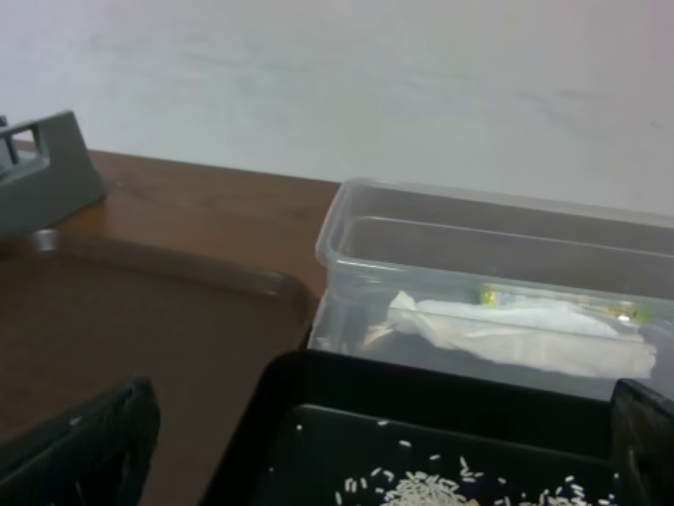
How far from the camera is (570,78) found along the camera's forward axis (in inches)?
19.93

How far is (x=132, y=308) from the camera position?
377 millimetres

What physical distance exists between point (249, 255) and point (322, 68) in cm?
25.7

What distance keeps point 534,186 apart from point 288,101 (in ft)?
1.104

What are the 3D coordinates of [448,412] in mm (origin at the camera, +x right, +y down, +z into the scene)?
(71, 100, 282)

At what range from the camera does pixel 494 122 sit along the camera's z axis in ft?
1.799

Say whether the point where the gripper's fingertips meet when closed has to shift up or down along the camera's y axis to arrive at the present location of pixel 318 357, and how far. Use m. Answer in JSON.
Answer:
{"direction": "down", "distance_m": 0.030}

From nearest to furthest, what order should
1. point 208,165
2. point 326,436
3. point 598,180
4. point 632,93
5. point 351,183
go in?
point 326,436 → point 351,183 → point 632,93 → point 598,180 → point 208,165

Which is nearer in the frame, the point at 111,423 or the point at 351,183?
the point at 111,423

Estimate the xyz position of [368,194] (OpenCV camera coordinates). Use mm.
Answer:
(27, -48, 375)

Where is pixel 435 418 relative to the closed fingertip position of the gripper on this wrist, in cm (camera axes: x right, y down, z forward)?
(5.5, 7.0, 19.1)

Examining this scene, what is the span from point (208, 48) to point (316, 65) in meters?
0.136

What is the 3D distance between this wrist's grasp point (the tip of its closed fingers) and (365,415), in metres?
0.214

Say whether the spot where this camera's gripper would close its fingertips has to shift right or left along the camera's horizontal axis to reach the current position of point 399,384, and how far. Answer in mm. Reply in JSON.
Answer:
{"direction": "right", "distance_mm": 31}

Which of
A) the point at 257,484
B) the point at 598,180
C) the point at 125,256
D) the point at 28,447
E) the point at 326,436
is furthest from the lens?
the point at 598,180

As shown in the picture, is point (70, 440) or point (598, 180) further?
point (598, 180)

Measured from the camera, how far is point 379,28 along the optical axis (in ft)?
1.715

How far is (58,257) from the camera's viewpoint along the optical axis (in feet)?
1.422

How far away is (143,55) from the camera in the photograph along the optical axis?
0.594 metres

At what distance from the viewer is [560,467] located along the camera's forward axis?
267mm

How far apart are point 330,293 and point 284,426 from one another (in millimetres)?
88

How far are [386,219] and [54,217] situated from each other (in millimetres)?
347

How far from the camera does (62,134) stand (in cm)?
48.2

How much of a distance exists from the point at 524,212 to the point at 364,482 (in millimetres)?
239

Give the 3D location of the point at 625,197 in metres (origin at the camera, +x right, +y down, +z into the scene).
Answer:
(0.376, -0.072, 0.561)

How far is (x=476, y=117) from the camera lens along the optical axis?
54.9cm
